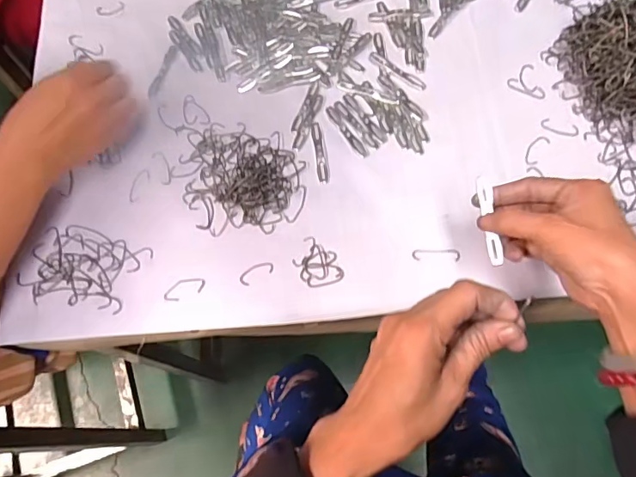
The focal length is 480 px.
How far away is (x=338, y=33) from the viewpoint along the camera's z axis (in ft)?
1.77

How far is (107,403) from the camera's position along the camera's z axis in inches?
45.58

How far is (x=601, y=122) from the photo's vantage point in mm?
491

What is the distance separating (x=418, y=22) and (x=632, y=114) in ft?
0.79

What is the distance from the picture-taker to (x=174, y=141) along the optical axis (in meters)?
0.50

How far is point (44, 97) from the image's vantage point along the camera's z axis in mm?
405

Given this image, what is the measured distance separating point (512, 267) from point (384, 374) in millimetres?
217

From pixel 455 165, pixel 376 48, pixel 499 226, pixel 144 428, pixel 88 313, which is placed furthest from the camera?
pixel 144 428

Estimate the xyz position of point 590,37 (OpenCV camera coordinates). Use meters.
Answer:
(0.269, -0.199, 0.481)

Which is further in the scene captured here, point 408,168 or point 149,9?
point 149,9

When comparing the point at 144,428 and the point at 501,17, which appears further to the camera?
the point at 144,428

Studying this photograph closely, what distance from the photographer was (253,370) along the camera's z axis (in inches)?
44.23

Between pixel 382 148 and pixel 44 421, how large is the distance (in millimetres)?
1117

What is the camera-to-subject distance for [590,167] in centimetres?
47.7

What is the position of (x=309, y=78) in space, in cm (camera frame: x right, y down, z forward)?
(-0.9, -17.2, 52.1)

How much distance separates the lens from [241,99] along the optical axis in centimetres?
51.7

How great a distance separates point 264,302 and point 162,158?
0.620ft

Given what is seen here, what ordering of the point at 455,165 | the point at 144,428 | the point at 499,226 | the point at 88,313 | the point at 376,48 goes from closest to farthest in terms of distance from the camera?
the point at 499,226 < the point at 88,313 < the point at 455,165 < the point at 376,48 < the point at 144,428

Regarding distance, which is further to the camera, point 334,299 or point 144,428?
point 144,428

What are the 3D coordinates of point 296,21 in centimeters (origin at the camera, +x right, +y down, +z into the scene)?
(-2.4, -24.3, 54.3)

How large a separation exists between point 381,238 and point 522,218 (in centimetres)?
14.7

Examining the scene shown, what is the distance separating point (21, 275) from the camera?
45.2 centimetres

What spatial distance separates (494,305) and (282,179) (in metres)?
0.27
